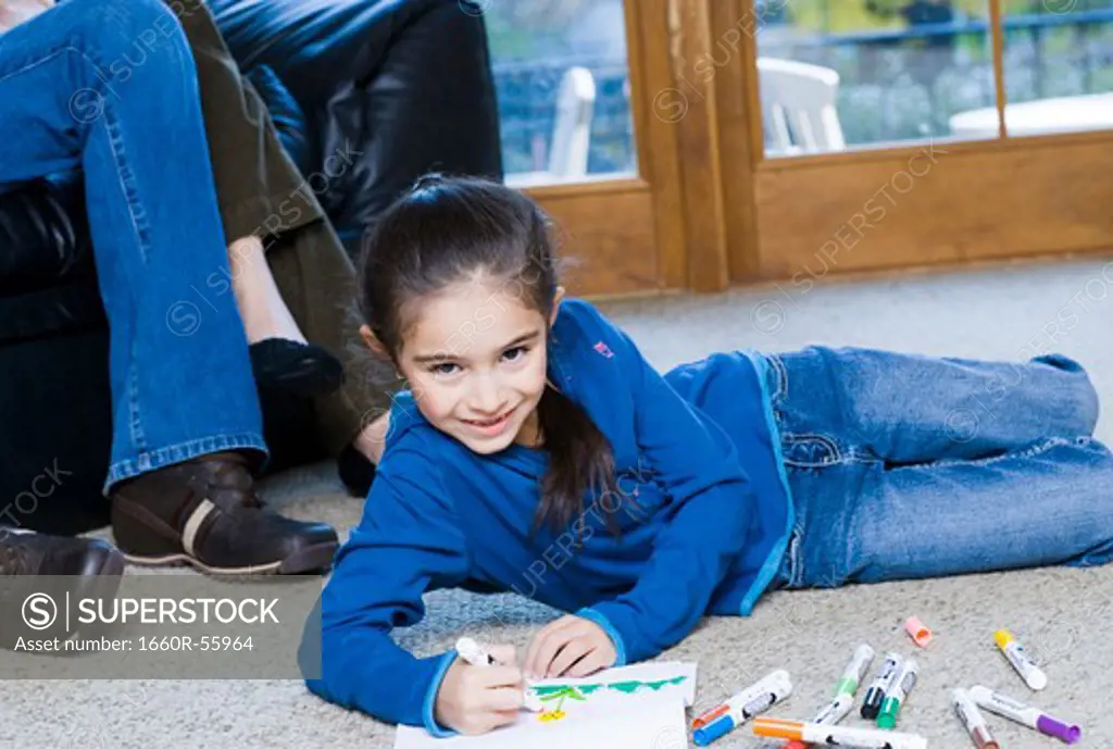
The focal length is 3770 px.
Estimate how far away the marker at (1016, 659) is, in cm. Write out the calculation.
Edge pixels: (995, 630), (1043, 688)
True size parallel to the image plane: about 6.3 cm
Apparent size = sqrt((1043 - 995)^2 + (688 - 630)^2) = 75 px
Distance from the camera = focal length * true size / apparent size = 3770 * 6.3 / 75 = 316.7 cm
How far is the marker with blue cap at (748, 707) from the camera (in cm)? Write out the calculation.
Edge pixels: (691, 738), (790, 677)
True size parallel to the image plane: about 9.6 cm
Apparent size = sqrt((790 - 691)^2 + (738 - 677)^2) = 116 px
Distance from the camera = focal length * true size / apparent size = 3770 * 9.6 / 116 = 312.0 cm
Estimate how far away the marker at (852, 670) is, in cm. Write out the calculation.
Edge pixels: (866, 643), (838, 697)
True size parallel to the image plane: about 5.1 cm
Apparent size = sqrt((866 - 838)^2 + (697 - 643)^2) = 61 px
Distance from the camera = focal length * true size / apparent size = 3770 * 5.1 / 61 = 315.2 cm
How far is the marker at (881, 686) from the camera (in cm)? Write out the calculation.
Edge pixels: (896, 653), (864, 718)
True size parallel to the image plane: about 6.0 cm
Apparent size = sqrt((896 - 864)^2 + (718 - 653)^2) = 72 px
Distance from the camera = focal length * true size / apparent size = 3770 * 6.0 / 72 = 314.2 cm
